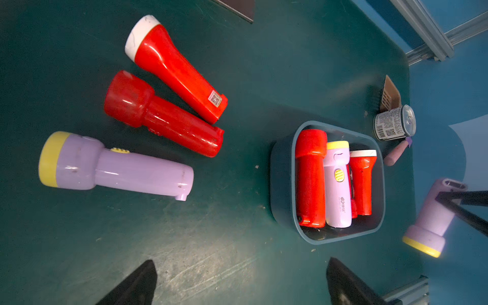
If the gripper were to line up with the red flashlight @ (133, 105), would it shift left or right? That's left.
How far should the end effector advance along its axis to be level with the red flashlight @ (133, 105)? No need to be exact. Roughly 10 centimeters ahead of the tips.
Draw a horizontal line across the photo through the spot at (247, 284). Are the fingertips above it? Yes.
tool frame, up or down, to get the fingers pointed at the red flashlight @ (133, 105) Shift up.
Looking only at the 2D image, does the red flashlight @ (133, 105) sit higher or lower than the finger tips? In the 2D image, the red flashlight @ (133, 105) appears higher than the finger tips.
